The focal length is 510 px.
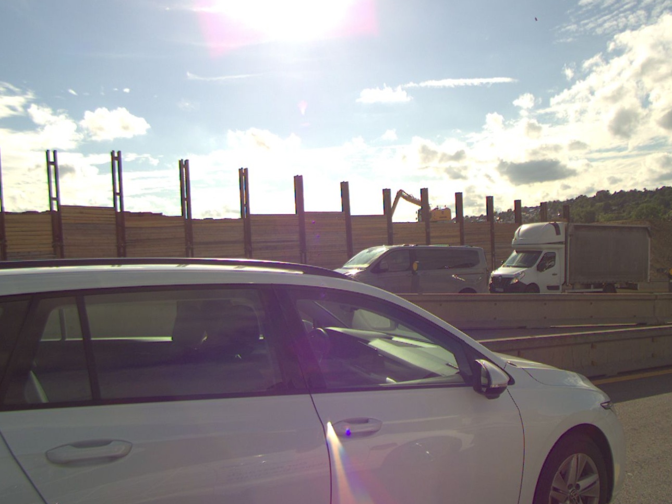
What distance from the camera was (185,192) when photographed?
24.0 m

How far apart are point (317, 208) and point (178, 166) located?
25.8 ft

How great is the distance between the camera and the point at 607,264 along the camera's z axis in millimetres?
22678

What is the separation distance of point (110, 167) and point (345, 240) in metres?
12.9

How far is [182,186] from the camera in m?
24.1

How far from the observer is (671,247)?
40.7 m

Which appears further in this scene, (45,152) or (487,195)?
(487,195)

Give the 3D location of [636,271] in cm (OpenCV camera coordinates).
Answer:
(1345, 85, 2343)

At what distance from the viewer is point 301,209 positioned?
2766 cm

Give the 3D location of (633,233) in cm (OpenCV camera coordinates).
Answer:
(1322, -79, 2333)

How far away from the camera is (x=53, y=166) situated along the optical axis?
20.8 metres

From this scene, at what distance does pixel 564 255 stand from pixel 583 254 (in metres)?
0.78

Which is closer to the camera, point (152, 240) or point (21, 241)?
point (21, 241)

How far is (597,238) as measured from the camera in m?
22.4

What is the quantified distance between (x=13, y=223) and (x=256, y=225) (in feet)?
34.9

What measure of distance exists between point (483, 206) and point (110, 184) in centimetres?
2460

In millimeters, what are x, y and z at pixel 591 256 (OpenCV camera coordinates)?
(10908, 198, 22293)

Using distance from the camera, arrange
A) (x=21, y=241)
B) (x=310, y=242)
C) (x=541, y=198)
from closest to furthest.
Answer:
1. (x=21, y=241)
2. (x=310, y=242)
3. (x=541, y=198)

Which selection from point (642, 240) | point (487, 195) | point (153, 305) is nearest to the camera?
point (153, 305)

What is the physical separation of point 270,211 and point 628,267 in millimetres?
16935

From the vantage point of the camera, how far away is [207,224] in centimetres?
2466

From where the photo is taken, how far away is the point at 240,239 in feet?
83.8

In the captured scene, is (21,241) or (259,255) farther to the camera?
(259,255)
